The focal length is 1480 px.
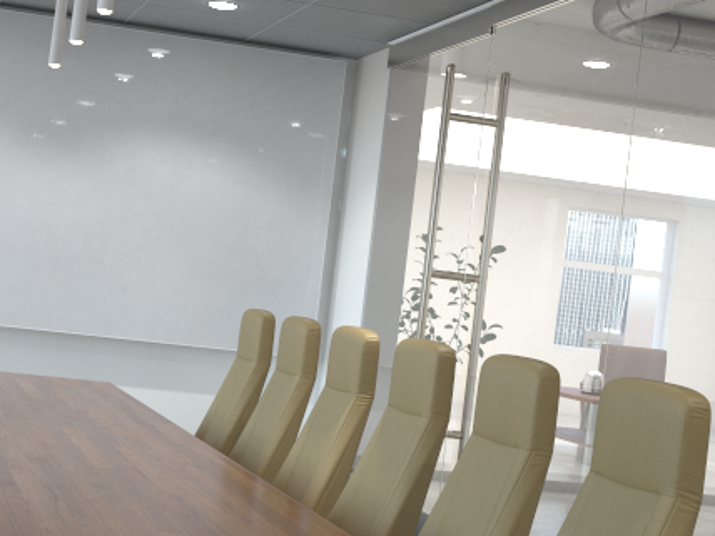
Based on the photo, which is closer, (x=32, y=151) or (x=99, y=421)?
(x=99, y=421)

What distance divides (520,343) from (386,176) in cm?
294

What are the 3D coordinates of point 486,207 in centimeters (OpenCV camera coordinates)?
(80, -38, 937)

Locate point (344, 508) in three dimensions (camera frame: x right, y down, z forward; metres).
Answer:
(-0.05, 0.87, 5.35)

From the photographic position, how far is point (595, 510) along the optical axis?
3.80 meters

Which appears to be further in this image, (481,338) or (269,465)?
(481,338)

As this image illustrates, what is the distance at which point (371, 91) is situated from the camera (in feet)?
39.4

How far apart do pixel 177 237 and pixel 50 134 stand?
1306 millimetres

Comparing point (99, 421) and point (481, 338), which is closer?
point (99, 421)

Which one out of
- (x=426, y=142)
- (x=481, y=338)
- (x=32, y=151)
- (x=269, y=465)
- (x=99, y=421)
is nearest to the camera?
(x=99, y=421)

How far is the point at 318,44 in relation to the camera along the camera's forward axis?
1190cm

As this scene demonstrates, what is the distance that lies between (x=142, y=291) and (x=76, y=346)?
71cm

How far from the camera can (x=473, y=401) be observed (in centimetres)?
922

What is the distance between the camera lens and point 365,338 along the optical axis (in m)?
5.82

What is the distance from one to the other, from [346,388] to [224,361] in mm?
6400

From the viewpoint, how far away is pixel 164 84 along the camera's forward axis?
1179 cm

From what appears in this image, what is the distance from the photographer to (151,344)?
1199 cm

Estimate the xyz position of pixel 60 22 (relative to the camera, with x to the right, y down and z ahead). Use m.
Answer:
(-1.67, -1.39, 8.25)

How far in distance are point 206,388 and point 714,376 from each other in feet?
20.1

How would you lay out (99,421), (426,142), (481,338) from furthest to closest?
(426,142) > (481,338) > (99,421)

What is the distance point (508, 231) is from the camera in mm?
9015

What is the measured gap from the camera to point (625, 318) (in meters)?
7.53

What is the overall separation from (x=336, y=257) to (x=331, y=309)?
0.43 m
